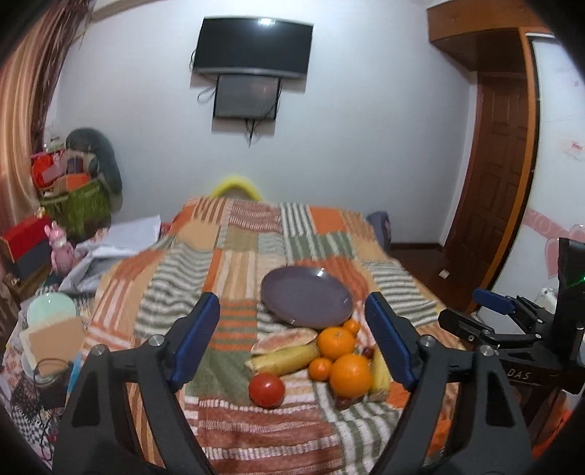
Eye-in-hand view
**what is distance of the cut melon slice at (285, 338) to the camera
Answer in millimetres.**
It's about 330 millimetres away.

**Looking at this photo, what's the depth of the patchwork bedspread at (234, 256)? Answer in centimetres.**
The patchwork bedspread at (234, 256) sits about 55.9 centimetres away.

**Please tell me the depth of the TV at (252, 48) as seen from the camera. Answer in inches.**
39.8 inches, roughly.

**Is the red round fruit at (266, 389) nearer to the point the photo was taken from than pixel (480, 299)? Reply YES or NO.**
NO

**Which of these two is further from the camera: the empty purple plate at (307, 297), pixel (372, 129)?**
Farther: pixel (372, 129)

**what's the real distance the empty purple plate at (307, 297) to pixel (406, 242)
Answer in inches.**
About 74.1 inches.

